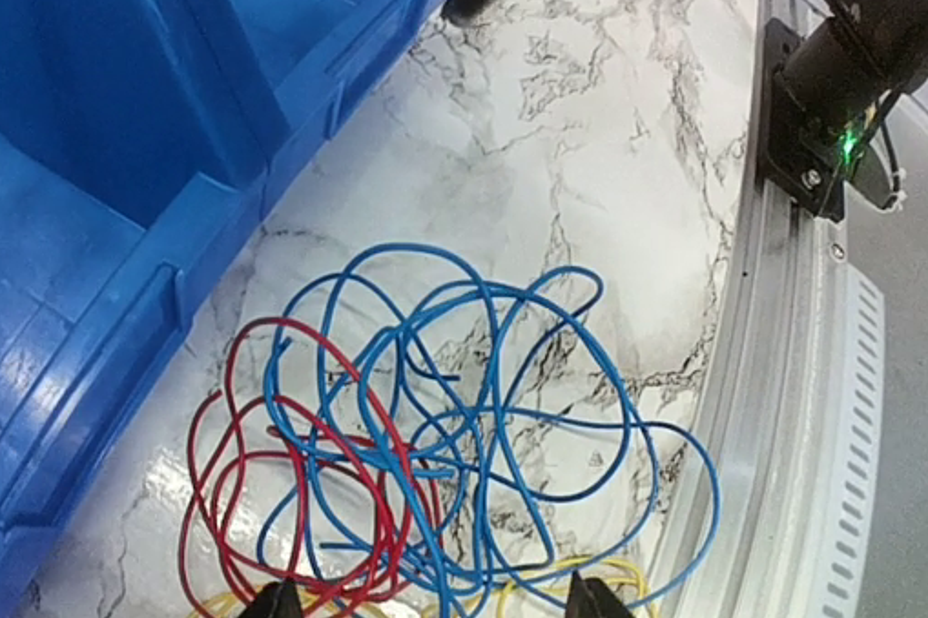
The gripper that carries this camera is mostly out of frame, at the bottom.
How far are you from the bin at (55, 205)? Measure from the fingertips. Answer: 18.5 centimeters.
